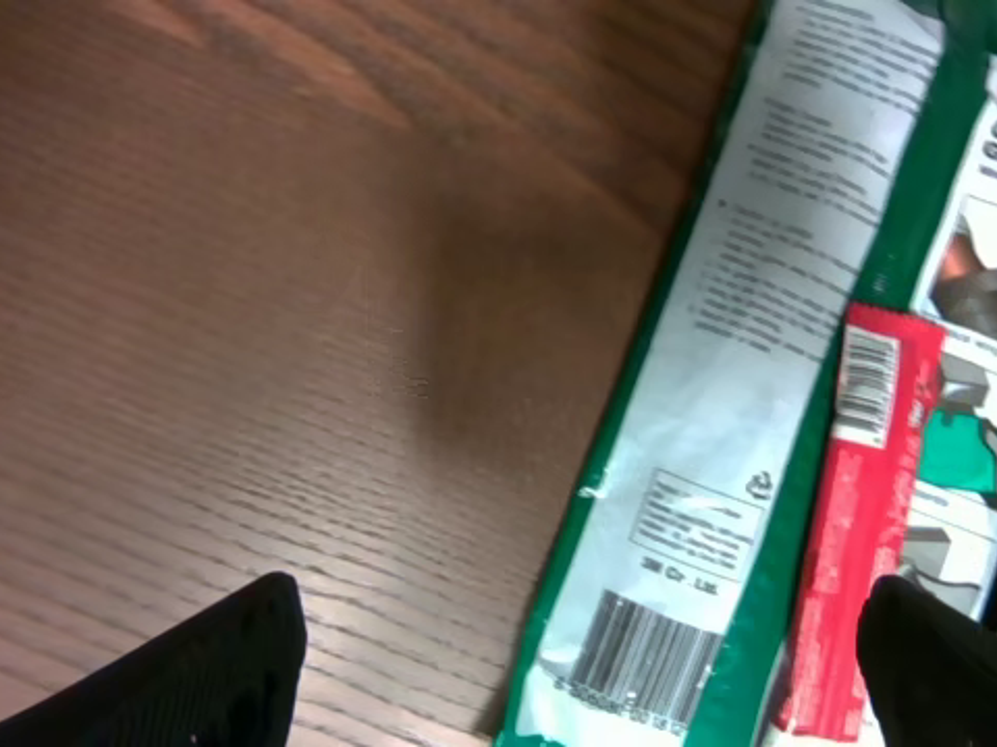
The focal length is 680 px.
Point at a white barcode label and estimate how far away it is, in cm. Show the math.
Position in the image: (869, 370)
Edges: (859, 442), (874, 335)
Span in pixels = sqrt((874 - 859)^2 + (442 - 335)^2) = 108 px
Physical span ≈ 3.1 cm
Distance from the camera = focal length * physical span / span in pixels = 680 * 3.1 / 108 = 19.5 cm
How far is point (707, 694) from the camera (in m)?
0.191
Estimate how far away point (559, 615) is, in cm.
19.3
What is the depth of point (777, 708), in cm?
18.9
